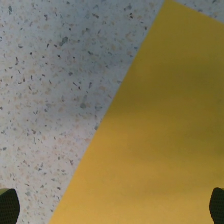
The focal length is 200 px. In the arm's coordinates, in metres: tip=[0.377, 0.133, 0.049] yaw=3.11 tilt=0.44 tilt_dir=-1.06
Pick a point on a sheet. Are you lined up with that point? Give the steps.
Sheet: pixel (187, 138)
Spot straight below the gripper: (128, 171)
Offset right in the picture ≈ 0.036 m
Offset up in the picture ≈ 0.023 m
Picture right, in the arm's axes = (cos(yaw), sin(yaw)) = (cos(3.11), sin(3.11)) = (-1.000, 0.032)
Picture up, in the arm's axes = (-sin(yaw), cos(yaw)) = (-0.032, -1.000)
Move = offset right * picture right + offset up * picture up = 0.036 * (-1.000, 0.032) + 0.023 * (-0.032, -1.000) = (-0.037, -0.022) m
Goal = tip + move = (0.377, 0.133) + (-0.037, -0.022) = (0.340, 0.111) m
Distance to move = sqrt((-0.037)^2 + (-0.022)^2) = 0.043 m
Lined up (within 0.02 m)? 0.043 >= 0.02, so no
